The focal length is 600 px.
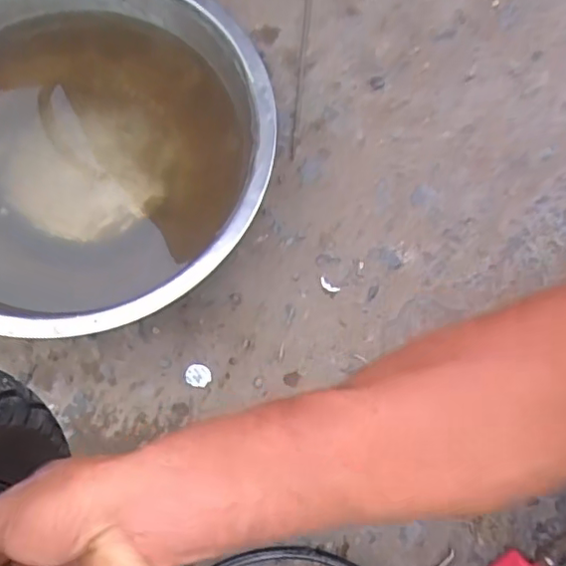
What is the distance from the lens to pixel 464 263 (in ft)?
1.989

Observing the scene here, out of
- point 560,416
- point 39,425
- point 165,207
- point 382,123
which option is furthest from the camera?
point 382,123

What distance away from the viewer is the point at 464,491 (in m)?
0.275

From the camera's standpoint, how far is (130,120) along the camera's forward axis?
63.5 centimetres

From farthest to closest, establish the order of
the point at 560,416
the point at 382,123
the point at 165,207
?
1. the point at 382,123
2. the point at 165,207
3. the point at 560,416

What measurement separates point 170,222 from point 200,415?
19.0cm

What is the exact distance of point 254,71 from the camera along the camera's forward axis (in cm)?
56.2

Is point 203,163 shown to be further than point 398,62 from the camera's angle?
No

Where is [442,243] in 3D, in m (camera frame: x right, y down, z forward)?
(0.161, -0.039, 0.622)

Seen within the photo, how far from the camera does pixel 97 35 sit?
643 mm

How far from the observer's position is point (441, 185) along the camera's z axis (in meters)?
0.642

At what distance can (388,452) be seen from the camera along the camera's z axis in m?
0.274

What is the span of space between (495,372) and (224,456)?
0.131m

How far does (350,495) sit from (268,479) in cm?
4.0

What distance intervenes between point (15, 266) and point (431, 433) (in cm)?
44.3

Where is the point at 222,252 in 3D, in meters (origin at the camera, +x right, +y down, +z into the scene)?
(-0.051, -0.025, 0.507)

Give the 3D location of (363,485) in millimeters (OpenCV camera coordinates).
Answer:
(37, 95, 274)

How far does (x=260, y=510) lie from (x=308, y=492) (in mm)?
24

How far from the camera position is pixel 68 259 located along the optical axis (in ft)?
1.893

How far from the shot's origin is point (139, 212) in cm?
59.5

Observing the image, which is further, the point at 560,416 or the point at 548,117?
the point at 548,117

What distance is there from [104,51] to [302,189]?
0.829 feet

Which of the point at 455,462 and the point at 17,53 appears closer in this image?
the point at 455,462
